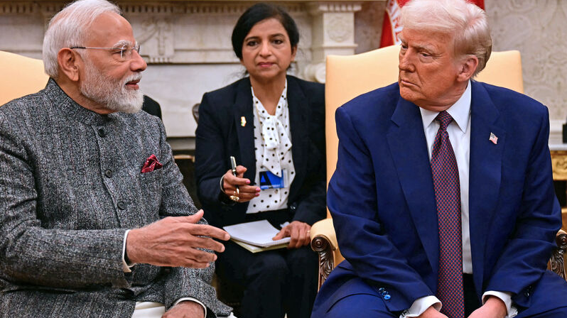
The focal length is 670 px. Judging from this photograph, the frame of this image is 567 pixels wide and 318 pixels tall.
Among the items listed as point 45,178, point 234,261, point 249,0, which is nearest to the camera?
point 45,178

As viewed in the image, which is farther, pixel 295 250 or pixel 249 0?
pixel 249 0

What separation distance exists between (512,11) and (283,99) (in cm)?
250

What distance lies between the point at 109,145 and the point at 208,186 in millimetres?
849

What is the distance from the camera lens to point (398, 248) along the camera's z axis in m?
2.12

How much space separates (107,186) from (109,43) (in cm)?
46

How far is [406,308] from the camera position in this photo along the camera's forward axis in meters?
1.95

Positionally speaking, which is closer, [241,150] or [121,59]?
[121,59]

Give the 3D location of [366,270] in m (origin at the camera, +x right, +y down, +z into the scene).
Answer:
(0.25, 0.34, 2.05)

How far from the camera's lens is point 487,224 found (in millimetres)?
2077

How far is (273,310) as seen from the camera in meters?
2.72

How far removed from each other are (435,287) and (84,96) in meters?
1.24

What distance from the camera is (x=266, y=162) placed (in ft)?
9.91

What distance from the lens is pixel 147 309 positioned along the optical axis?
203 centimetres

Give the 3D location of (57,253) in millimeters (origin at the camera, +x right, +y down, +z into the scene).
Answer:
(-611, 255, 1804)

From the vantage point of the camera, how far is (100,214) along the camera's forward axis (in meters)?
1.97

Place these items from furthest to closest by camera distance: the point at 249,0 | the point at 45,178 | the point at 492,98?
the point at 249,0
the point at 492,98
the point at 45,178

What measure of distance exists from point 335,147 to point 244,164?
416mm

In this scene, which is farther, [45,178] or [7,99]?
[7,99]

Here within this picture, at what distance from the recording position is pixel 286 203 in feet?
9.95

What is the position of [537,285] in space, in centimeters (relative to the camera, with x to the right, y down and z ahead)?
(79, 40, 210)

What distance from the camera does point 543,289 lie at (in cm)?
207

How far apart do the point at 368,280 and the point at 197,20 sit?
300cm
